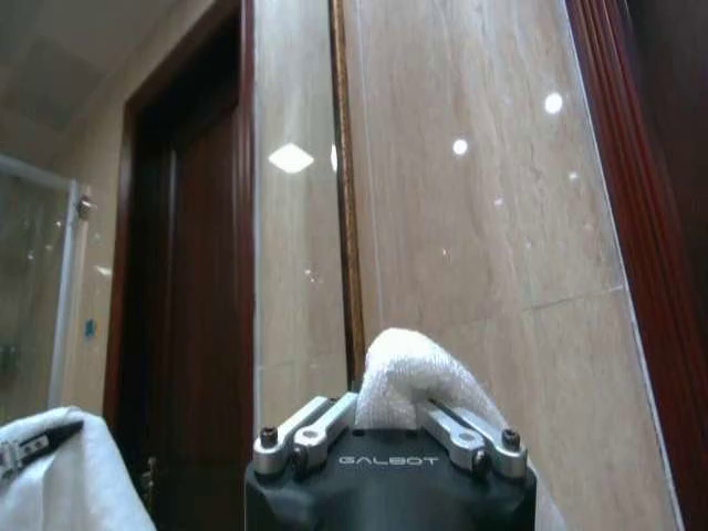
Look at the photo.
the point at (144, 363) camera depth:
4.2 ft
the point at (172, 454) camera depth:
3.8 ft
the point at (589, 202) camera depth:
1.7 ft
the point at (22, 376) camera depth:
5.0 ft
